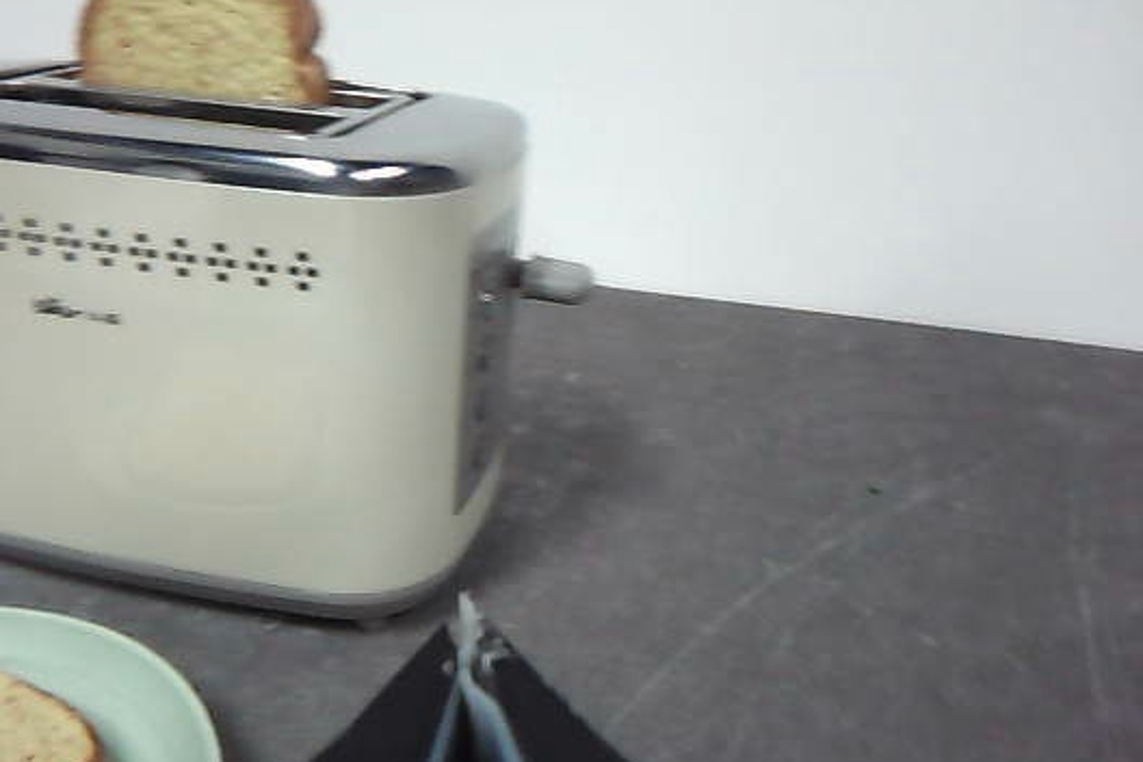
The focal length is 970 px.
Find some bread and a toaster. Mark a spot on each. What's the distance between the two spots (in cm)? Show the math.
Bread: pixel (187, 24), depth ≈ 38.0 cm
Toaster: pixel (182, 343), depth ≈ 32.3 cm
Offset across the image ≈ 13.1 cm
Depth offset = 38.0 - 32.3 = 5.7 cm
Straight-line distance = sqrt(offset across the image^2 + depth offset^2) = sqrt(13.1^2 + 5.7^2) = 14.3 cm
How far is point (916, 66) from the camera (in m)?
0.66
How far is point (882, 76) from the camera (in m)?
0.67
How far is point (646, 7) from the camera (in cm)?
67.7
